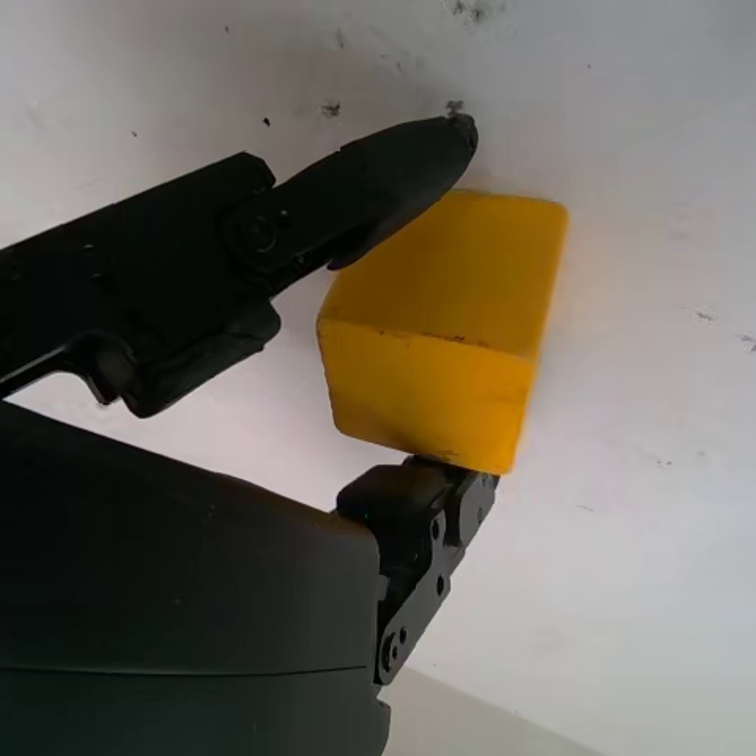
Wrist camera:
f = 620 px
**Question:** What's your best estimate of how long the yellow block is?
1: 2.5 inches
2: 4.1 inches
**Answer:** 1

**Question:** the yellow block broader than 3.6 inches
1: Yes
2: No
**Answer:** 2

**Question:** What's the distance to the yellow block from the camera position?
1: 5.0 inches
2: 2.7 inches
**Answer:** 1

